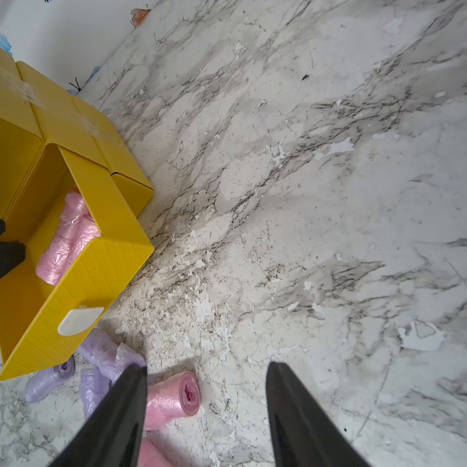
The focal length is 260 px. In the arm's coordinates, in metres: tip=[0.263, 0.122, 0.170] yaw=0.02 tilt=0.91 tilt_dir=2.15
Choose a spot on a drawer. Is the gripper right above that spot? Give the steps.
Drawer: pixel (86, 275)
Spot straight below the gripper: (309, 339)
Gap right in the image ≈ -0.144 m
Gap up in the image ≈ 0.049 m
Image right, in the arm's axes = (cos(yaw), sin(yaw)) = (cos(0.02), sin(0.02)) = (1.000, 0.020)
Image up, in the arm's axes = (-sin(yaw), cos(yaw)) = (-0.020, 1.000)
Move = gap right * image right + gap up * image up = -0.144 * (1.000, 0.020) + 0.049 * (-0.020, 1.000) = (-0.145, 0.046) m
New position = tip + move = (0.263, 0.122) + (-0.145, 0.046) = (0.118, 0.168) m
Length of the move = sqrt((-0.145)^2 + 0.046^2) = 0.152 m
Lined up (within 0.02 m)? 0.152 >= 0.02, so no
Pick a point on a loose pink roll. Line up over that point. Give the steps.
Loose pink roll: pixel (173, 398)
Spot straight below the gripper: (309, 339)
Gap right in the image ≈ -0.125 m
Gap up in the image ≈ -0.055 m
Image right, in the arm's axes = (cos(yaw), sin(yaw)) = (cos(0.02), sin(0.02)) = (1.000, 0.020)
Image up, in the arm's axes = (-sin(yaw), cos(yaw)) = (-0.020, 1.000)
Move = gap right * image right + gap up * image up = -0.125 * (1.000, 0.020) + (-0.055) * (-0.020, 1.000) = (-0.124, -0.058) m
New position = tip + move = (0.263, 0.122) + (-0.124, -0.058) = (0.139, 0.064) m
Length of the move = sqrt((-0.124)^2 + (-0.058)^2) = 0.137 m
Lined up before the move (within 0.02 m)? 0.137 >= 0.02, so no
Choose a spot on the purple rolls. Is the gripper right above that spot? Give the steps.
Purple rolls: pixel (106, 351)
Spot straight below the gripper: (309, 339)
Gap right in the image ≈ -0.240 m
Gap up in the image ≈ -0.025 m
Image right, in the arm's axes = (cos(yaw), sin(yaw)) = (cos(0.02), sin(0.02)) = (1.000, 0.020)
Image up, in the arm's axes = (-sin(yaw), cos(yaw)) = (-0.020, 1.000)
Move = gap right * image right + gap up * image up = -0.240 * (1.000, 0.020) + (-0.025) * (-0.020, 1.000) = (-0.239, -0.030) m
New position = tip + move = (0.263, 0.122) + (-0.239, -0.030) = (0.024, 0.092) m
Length of the move = sqrt((-0.239)^2 + (-0.030)^2) = 0.241 m
Lined up (within 0.02 m)? 0.241 >= 0.02, so no
